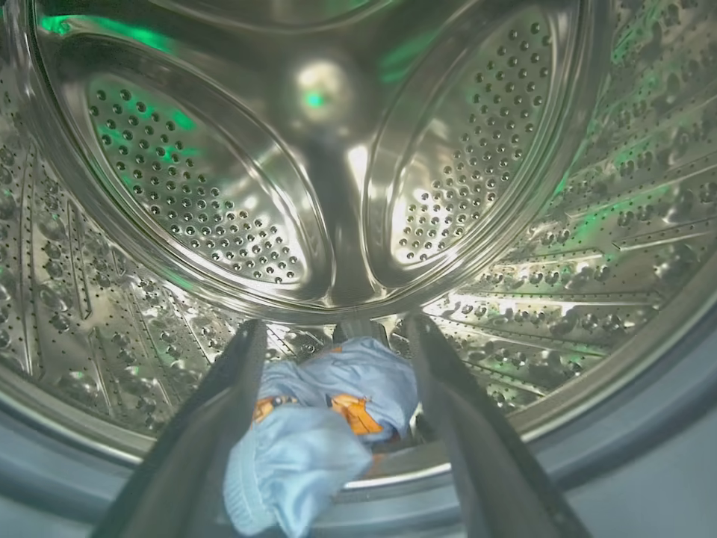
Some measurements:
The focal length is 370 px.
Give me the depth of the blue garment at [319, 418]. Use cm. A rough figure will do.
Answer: 16cm.
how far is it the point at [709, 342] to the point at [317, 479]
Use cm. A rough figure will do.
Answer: 16cm.
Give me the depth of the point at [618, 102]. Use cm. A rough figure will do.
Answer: 33cm.
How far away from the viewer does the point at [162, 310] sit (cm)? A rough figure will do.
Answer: 37cm.
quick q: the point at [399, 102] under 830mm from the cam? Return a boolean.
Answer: True
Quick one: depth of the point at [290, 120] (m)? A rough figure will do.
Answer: 0.35m.
